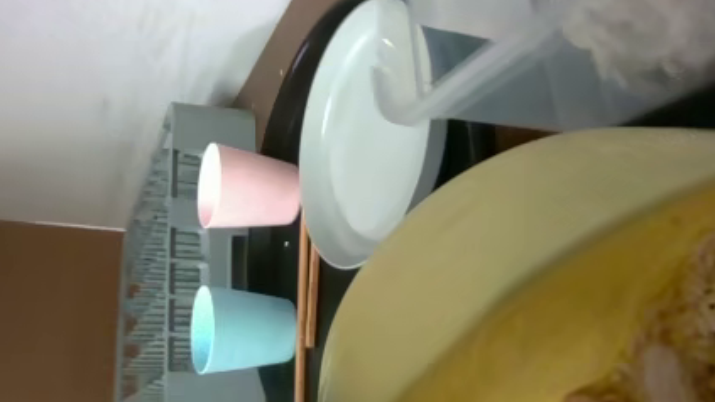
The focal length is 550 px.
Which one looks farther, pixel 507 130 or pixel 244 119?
pixel 244 119

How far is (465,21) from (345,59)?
22.7 cm

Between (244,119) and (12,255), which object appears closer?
(244,119)

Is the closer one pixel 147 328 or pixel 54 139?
pixel 54 139

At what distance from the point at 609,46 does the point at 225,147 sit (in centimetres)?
36.1

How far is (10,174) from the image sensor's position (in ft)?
3.06

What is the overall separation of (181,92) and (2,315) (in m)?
0.65

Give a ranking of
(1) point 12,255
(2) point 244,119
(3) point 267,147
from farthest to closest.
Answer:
(1) point 12,255 > (2) point 244,119 > (3) point 267,147

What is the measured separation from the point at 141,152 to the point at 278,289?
48.7 centimetres

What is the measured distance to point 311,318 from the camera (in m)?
0.46

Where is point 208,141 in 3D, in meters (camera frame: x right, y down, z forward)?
(-0.177, -0.071, 0.644)

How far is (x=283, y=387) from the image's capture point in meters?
0.48

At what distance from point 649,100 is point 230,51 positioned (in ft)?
1.88

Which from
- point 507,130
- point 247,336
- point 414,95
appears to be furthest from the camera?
point 247,336

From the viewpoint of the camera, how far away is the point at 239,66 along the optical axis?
2.366 ft

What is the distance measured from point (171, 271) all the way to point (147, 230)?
338mm

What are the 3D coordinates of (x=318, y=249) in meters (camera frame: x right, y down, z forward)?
(-0.031, 0.038, 0.424)

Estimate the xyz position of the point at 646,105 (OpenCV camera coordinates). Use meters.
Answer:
(0.104, -0.034, 0.209)

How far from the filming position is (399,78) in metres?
0.20

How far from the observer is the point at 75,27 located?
62.5cm

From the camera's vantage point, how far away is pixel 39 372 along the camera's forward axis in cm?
101.7

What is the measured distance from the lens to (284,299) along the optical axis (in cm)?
49.3

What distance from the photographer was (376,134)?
40.2 centimetres
